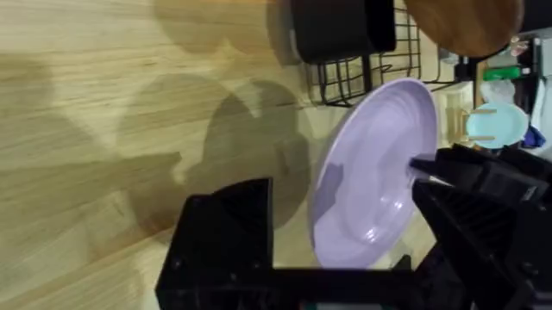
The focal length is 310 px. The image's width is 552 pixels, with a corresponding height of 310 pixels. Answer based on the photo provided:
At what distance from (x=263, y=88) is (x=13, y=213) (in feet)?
0.839

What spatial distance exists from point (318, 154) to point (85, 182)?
0.981 ft

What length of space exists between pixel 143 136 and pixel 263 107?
14.7cm

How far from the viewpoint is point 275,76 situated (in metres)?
0.381

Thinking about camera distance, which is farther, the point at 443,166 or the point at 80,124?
the point at 443,166

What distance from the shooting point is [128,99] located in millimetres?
258

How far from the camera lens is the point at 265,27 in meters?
0.365

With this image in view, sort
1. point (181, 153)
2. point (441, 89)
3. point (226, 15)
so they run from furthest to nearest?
1. point (441, 89)
2. point (226, 15)
3. point (181, 153)

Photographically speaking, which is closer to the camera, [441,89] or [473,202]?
[473,202]

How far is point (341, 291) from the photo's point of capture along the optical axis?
0.105m

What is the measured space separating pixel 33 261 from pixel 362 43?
1.040ft

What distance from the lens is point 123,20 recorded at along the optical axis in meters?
0.253

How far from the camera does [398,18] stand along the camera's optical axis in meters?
0.619

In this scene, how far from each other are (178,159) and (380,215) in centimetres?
20.5

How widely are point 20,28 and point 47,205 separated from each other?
120mm

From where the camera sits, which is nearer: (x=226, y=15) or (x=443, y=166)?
(x=443, y=166)

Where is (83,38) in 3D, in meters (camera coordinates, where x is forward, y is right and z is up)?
(0.233, -0.141, 0.089)

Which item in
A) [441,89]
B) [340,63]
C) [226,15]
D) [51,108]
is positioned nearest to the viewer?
[51,108]

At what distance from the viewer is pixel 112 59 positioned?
0.248m

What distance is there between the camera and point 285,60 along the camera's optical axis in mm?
393

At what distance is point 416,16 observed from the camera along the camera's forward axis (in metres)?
0.265

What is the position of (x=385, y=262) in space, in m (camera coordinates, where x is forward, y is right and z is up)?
(0.632, 0.225, -0.210)

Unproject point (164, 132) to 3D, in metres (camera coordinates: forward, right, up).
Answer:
(0.282, -0.098, 0.023)
